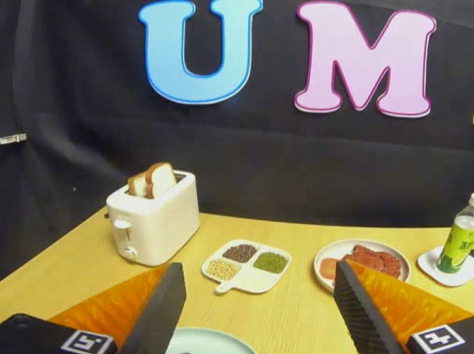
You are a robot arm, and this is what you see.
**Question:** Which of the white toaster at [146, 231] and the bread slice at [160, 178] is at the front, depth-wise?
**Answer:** white toaster

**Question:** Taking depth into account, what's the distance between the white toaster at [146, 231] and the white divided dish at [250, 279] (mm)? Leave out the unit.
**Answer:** 224

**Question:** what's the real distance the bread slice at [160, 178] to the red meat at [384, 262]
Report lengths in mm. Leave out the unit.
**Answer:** 515

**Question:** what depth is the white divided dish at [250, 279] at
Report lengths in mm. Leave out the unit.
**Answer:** 540

